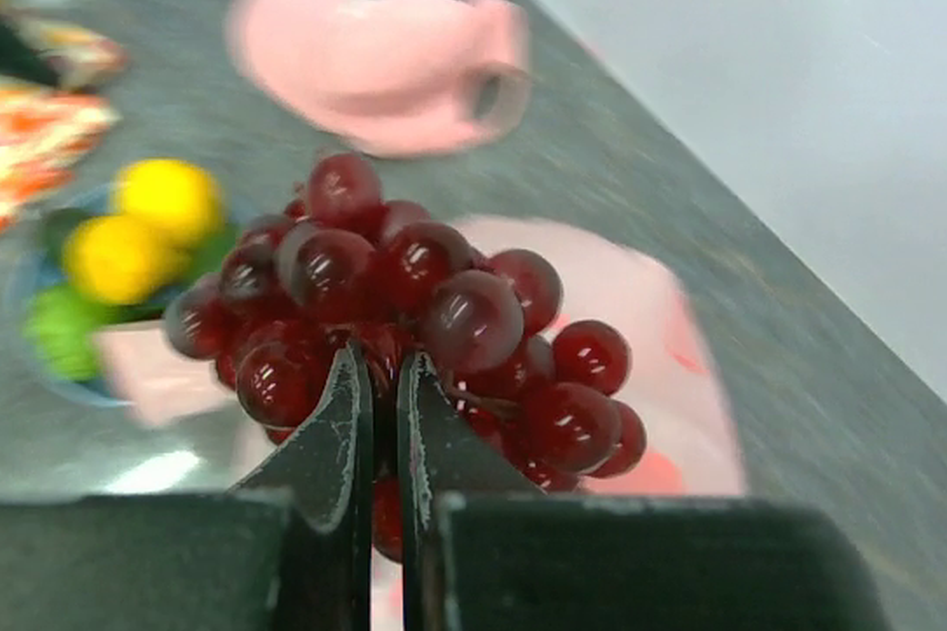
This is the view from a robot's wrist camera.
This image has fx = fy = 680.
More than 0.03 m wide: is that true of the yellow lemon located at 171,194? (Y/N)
Y
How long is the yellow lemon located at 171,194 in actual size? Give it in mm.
88 mm end to end.
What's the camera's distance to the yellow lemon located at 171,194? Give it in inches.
Roughly 20.7 in from the viewpoint.
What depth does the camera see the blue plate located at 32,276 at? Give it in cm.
The camera is 55.1 cm from the blue plate located at 32,276.
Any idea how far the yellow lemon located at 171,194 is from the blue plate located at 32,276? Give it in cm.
~14.1 cm
